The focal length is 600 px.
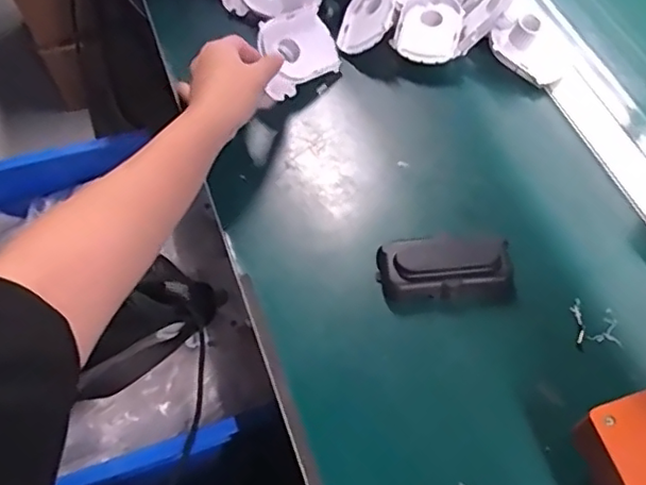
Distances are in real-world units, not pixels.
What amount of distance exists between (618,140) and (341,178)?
0.916 feet

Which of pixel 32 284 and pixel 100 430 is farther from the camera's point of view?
pixel 100 430

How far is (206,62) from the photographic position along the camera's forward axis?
535 millimetres

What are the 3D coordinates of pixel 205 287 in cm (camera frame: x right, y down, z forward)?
(-12.5, 4.9, 66.8)

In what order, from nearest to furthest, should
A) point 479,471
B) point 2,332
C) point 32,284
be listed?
1. point 2,332
2. point 32,284
3. point 479,471

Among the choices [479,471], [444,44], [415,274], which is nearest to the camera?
[479,471]

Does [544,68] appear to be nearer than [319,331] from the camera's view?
No

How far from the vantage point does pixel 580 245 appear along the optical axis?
496 millimetres

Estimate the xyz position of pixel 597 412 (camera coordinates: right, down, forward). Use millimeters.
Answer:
(171, 106, 358)

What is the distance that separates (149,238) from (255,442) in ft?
0.873

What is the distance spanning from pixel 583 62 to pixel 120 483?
23.59 inches

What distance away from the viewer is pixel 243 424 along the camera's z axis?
0.609 m

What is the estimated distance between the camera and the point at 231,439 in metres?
0.607

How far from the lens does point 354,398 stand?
17.68 inches

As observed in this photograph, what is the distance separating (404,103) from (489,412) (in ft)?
1.026

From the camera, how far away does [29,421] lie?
0.318 meters

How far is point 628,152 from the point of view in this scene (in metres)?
0.570

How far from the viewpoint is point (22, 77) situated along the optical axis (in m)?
1.435

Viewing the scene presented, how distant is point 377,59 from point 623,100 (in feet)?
0.817

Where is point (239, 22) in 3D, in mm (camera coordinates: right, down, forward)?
(-87, -234, 666)

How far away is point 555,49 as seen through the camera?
1.912ft

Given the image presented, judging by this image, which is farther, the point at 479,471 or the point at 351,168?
the point at 351,168

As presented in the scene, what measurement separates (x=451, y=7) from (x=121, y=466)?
551 mm
